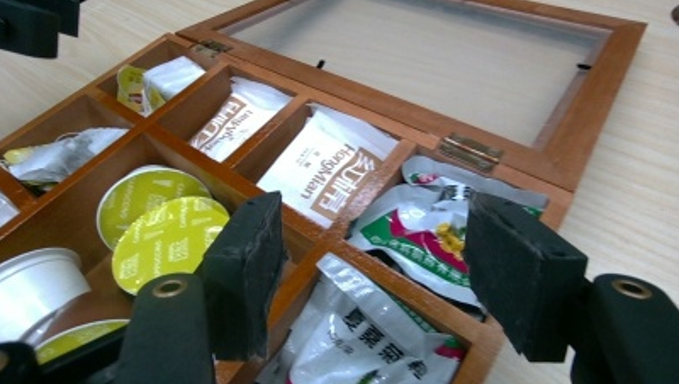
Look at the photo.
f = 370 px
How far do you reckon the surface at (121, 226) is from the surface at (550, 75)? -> It's about 0.277 meters.
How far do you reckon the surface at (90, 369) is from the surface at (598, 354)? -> It's about 0.083 meters.
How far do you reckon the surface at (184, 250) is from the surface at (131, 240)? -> It's about 0.029 meters.
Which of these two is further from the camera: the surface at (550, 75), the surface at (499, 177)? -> It's the surface at (550, 75).
